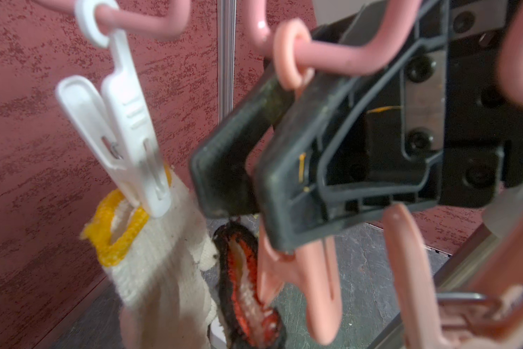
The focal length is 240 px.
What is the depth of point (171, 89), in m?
0.49
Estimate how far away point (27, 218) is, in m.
0.31
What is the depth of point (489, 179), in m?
0.08
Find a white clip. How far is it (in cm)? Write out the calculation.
Location: (123, 118)
Edges: (69, 119), (143, 97)
Size in pixels = √((143 - 69)² + (119 - 97)²) = 77 px
Real size ≈ 2.3 cm
Distance from the camera = focal length × real size / size in pixels = 240 × 2.3 / 77 = 7.2 cm
